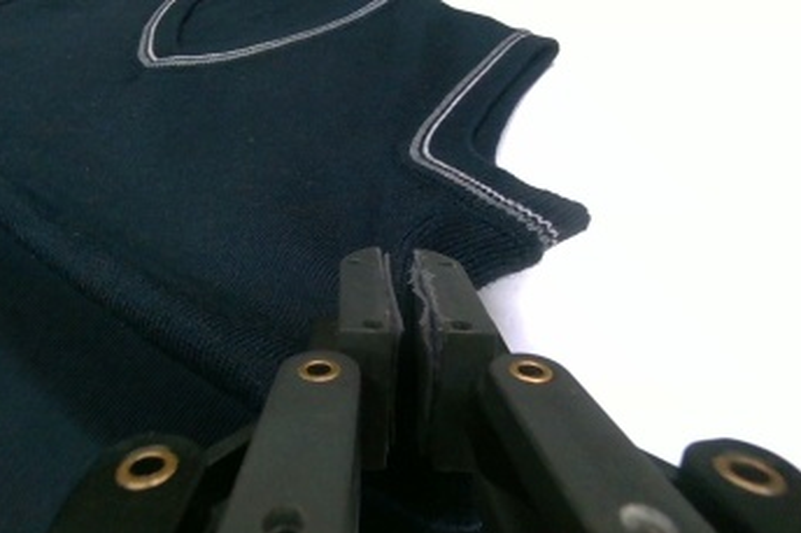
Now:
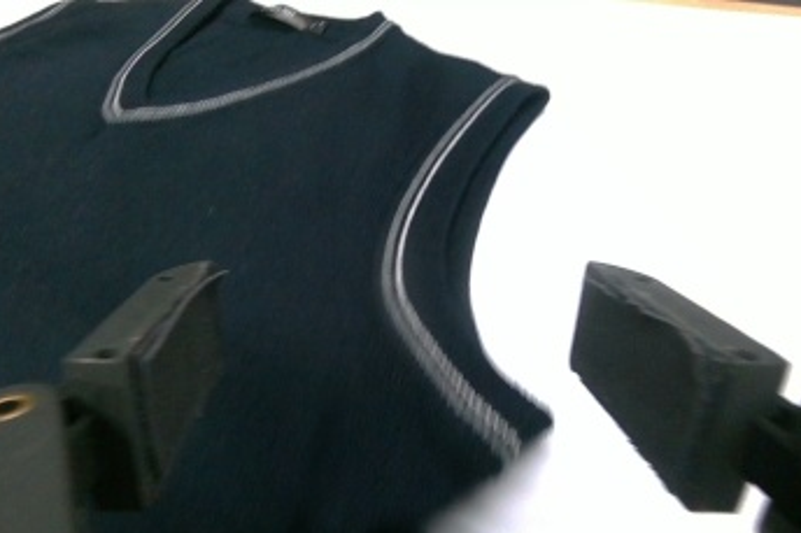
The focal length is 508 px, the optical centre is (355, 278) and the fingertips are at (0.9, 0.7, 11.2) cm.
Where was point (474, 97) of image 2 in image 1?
[489, 48]
